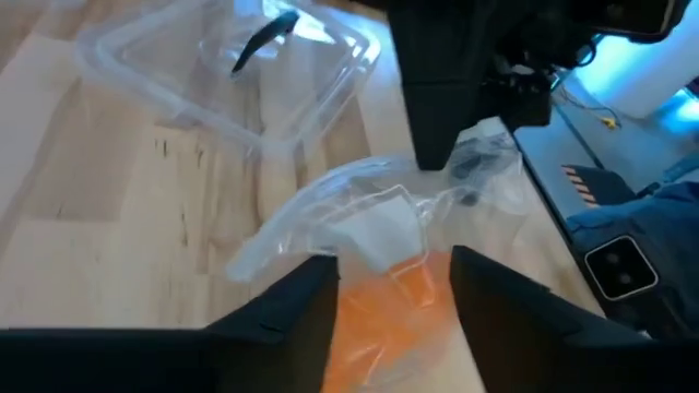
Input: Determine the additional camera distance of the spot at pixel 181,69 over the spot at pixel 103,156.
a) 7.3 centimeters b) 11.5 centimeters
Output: a
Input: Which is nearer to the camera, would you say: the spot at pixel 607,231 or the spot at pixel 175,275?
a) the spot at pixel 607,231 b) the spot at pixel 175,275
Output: b
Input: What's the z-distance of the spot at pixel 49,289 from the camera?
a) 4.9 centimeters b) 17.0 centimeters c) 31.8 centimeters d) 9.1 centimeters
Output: b
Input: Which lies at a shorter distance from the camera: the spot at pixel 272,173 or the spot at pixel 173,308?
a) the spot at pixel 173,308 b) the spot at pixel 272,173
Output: a
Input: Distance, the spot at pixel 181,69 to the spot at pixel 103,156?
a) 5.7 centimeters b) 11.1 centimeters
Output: b
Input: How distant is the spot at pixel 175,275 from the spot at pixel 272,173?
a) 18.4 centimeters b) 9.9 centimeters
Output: b
